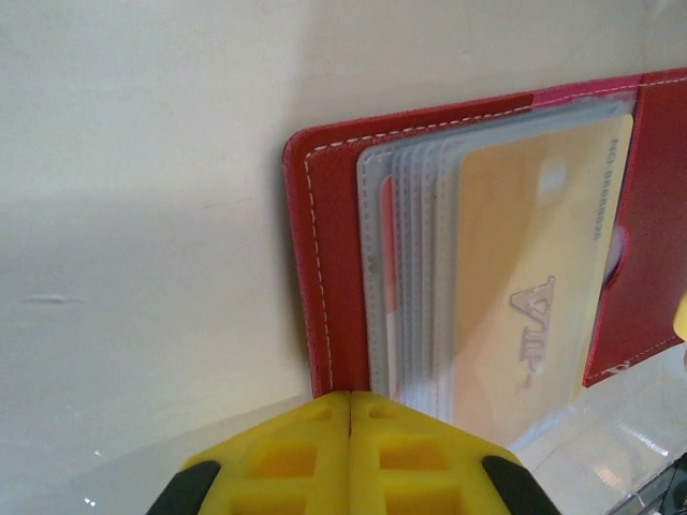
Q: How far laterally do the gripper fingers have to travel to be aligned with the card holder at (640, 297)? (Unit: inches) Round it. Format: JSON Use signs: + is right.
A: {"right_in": 4}
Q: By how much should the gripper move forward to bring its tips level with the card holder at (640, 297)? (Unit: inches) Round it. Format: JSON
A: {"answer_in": 2}
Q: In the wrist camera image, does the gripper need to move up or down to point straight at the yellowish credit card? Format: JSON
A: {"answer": "up"}
